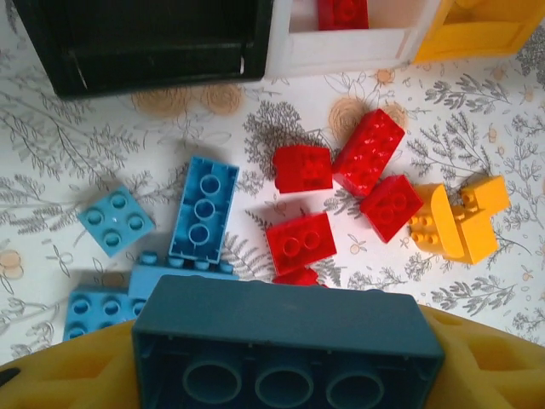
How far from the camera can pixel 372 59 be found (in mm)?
239

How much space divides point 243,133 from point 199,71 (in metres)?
0.057

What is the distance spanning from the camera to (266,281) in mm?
248

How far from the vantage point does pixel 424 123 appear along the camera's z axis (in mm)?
297

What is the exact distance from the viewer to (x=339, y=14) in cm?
24.0

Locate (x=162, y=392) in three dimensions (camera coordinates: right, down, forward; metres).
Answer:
(-0.027, 0.044, 0.077)

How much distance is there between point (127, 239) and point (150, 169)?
0.050 m

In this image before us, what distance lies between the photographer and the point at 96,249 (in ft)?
0.690

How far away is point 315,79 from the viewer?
0.857 feet

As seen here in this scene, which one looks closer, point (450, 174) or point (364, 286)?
point (364, 286)

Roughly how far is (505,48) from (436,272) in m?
0.205

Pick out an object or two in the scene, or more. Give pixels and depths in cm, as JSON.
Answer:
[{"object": "white bin", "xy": [341, 47], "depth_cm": 22.2}, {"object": "dark blue brick", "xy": [289, 327], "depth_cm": 7.2}, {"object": "black bin", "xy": [146, 51], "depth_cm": 17.9}, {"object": "loose blue bricks", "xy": [203, 209], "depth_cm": 21.6}, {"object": "orange bin", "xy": [477, 35], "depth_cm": 26.2}]

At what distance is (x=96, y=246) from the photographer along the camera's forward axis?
21.0 cm

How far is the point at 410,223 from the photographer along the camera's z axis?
28.1 centimetres

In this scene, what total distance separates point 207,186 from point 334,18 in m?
0.151

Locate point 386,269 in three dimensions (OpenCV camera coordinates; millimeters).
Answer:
(95, 55, 283)

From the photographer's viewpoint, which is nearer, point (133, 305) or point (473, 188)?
point (133, 305)
